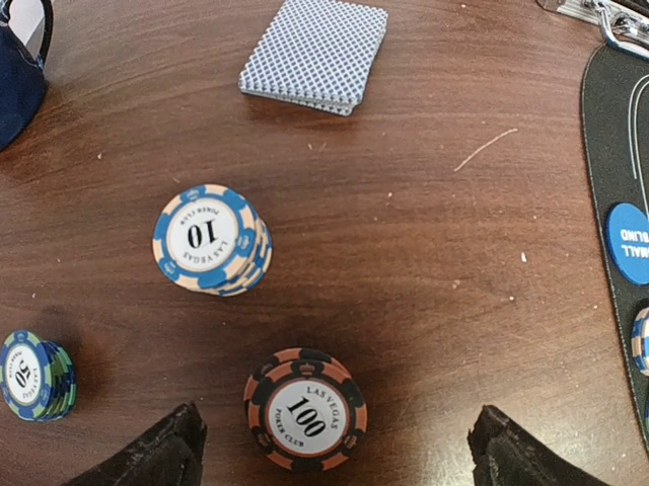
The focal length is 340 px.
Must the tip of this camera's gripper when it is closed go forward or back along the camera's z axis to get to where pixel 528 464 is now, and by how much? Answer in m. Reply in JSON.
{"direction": "back", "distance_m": 0.035}

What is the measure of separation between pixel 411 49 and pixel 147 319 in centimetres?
21.0

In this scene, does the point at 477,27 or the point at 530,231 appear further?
the point at 477,27

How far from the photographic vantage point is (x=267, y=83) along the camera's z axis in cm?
15.1

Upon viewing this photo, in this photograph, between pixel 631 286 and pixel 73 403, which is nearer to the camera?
pixel 73 403

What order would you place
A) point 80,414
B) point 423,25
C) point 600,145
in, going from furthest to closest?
point 423,25
point 600,145
point 80,414

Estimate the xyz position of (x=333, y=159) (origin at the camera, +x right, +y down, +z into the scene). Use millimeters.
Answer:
(0, -44, 158)

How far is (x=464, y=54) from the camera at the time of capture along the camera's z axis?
185 mm

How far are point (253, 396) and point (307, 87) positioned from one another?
136 millimetres

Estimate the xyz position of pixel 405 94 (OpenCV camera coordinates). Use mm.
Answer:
(40, -87, 171)

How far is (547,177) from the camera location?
6.27 inches

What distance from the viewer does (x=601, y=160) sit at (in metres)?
0.163

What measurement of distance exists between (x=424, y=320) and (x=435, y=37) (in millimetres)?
180

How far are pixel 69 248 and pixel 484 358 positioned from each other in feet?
0.686

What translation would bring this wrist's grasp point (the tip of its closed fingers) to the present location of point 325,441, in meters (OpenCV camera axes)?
(-0.004, 0.010, 0.008)

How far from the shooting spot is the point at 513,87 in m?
0.178

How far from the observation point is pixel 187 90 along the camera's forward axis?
0.171 metres

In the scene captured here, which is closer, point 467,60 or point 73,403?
point 73,403

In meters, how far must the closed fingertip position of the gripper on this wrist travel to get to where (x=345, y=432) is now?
0.012

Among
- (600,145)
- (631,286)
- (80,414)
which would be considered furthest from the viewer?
(600,145)

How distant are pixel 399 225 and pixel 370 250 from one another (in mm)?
18

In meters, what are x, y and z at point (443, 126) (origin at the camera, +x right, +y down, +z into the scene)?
(0.058, -0.067, 0.166)

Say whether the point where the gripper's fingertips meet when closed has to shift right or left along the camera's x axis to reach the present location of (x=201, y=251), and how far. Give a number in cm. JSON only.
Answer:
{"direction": "left", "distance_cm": 4.8}

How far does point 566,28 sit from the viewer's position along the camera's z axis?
206mm

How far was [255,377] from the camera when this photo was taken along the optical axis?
110 millimetres

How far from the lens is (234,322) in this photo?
136 millimetres

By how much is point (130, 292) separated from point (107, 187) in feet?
0.199
